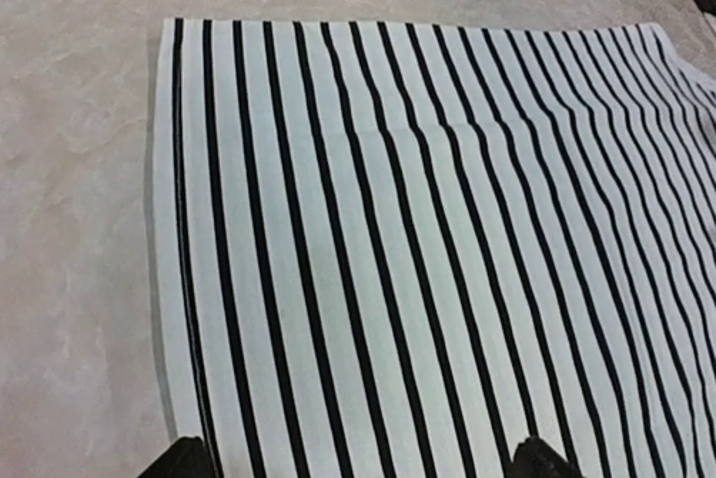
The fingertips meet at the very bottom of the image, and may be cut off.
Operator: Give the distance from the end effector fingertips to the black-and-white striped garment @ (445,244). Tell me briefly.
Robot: roughly 163 millimetres
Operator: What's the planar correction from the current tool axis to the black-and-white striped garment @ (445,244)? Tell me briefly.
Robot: Move the gripper 43 millimetres right and 29 millimetres down.
